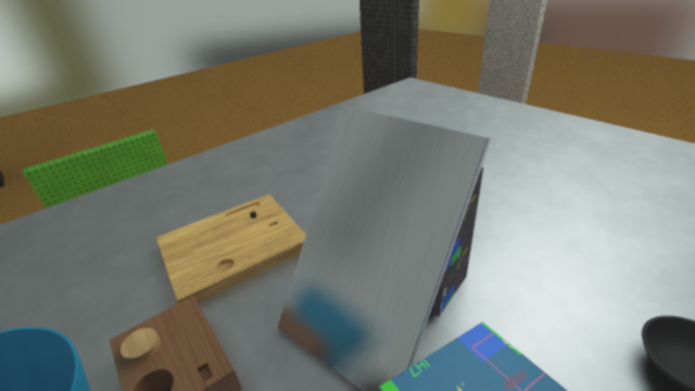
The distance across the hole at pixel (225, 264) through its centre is 2.1 centimetres.
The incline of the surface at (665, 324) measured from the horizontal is 59°.
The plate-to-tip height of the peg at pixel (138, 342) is 0.9 centimetres.
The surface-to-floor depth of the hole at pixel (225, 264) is 0.7 centimetres.
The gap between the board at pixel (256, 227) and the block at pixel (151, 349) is 1.9 centimetres.
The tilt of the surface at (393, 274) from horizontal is 54°.
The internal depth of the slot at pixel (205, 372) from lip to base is 0.6 centimetres.
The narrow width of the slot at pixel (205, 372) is 0.9 centimetres.
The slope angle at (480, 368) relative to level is 10°.
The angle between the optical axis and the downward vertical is 56°.
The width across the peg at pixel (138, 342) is 3.1 centimetres.
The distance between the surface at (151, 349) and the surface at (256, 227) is 20.6 centimetres.
